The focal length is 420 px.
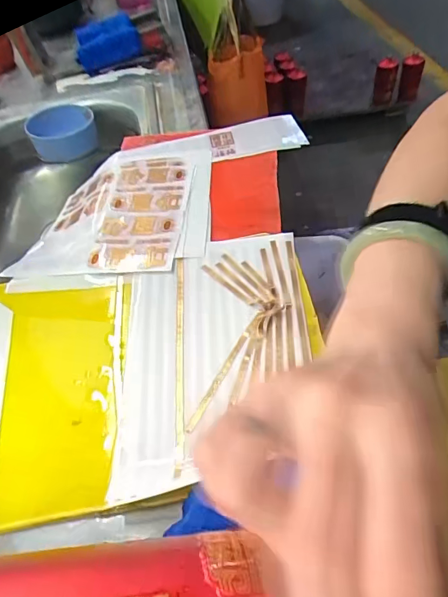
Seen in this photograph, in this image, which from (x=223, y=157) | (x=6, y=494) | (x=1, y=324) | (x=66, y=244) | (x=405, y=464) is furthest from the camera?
(x=223, y=157)

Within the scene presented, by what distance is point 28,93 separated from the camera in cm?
81.9

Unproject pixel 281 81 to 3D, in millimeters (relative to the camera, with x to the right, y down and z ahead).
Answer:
(261, -990, 1892)

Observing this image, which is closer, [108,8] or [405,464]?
[405,464]

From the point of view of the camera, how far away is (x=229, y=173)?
0.531m

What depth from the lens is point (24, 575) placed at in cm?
17.6

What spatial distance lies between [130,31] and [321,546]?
933 millimetres

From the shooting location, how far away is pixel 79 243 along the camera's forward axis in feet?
1.562

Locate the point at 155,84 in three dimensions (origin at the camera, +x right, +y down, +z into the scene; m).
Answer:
(-0.125, -0.394, 0.763)

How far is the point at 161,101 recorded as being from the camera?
0.721 metres

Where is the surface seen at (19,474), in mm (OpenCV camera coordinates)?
(-155, 133, 317)

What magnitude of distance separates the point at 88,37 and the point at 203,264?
0.664 meters

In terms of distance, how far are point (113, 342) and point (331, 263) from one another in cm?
81.9

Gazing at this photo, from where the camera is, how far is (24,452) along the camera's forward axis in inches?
12.92

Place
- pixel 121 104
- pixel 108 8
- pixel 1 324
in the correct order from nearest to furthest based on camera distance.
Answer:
1. pixel 1 324
2. pixel 121 104
3. pixel 108 8

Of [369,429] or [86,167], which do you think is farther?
[86,167]

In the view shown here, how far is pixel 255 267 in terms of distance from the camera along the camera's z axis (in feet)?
1.335

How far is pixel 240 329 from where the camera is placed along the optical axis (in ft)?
1.254

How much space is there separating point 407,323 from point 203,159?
40.4cm

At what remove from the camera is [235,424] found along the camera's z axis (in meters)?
0.145

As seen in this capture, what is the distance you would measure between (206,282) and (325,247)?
719 millimetres

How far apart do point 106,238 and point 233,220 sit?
0.473ft

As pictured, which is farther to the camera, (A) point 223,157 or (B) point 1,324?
(A) point 223,157
